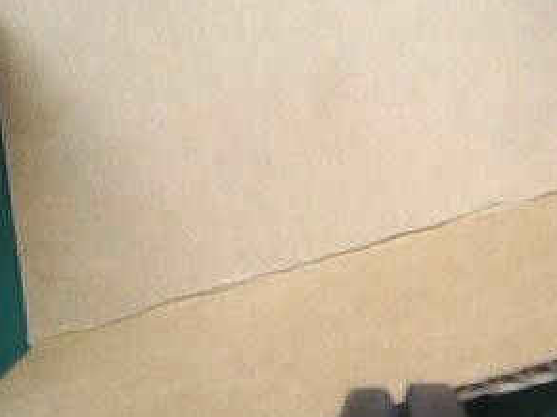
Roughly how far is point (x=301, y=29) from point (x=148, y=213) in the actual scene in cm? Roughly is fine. Approx. 6 cm
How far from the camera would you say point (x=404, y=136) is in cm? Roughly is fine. Approx. 22 cm
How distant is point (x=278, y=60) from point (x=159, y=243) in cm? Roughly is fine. Approx. 5 cm
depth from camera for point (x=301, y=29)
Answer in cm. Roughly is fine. Approx. 24 cm
